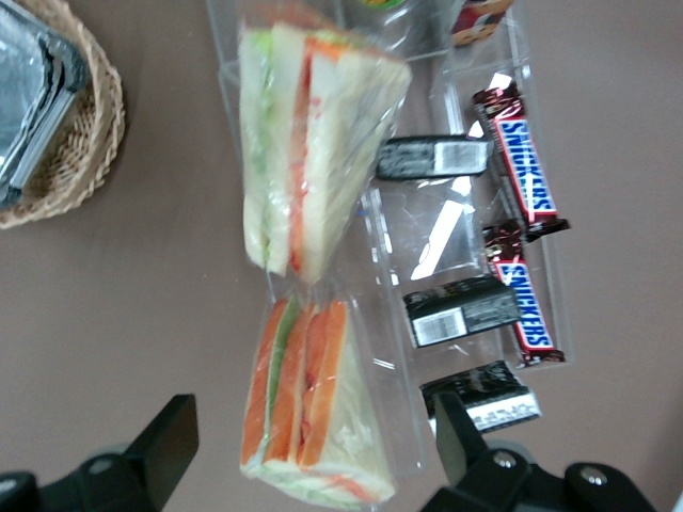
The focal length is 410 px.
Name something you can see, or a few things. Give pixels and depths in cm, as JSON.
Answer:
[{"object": "sandwich", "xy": [305, 410], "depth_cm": 19.0}]

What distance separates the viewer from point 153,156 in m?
0.406

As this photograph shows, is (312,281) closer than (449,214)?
Yes

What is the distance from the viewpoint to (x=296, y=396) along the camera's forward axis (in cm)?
19.5

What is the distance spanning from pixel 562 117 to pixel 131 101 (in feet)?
1.369

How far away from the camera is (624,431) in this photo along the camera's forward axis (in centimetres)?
42.7

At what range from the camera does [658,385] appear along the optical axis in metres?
0.420

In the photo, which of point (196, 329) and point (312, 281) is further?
point (196, 329)

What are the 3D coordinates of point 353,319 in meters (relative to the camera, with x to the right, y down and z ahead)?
(0.008, 0.063, 0.414)

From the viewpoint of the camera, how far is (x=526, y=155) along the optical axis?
34.6cm

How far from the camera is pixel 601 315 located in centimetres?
41.2

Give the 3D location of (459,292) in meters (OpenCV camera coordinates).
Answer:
(0.078, 0.025, 0.283)

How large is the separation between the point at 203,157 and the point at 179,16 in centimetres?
13.3

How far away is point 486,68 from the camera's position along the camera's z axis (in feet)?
1.250

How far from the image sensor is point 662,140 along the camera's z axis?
1.275 feet

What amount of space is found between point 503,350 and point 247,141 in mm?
330

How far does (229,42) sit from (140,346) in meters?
0.320

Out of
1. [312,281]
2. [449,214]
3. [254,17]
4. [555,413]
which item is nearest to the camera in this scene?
[254,17]
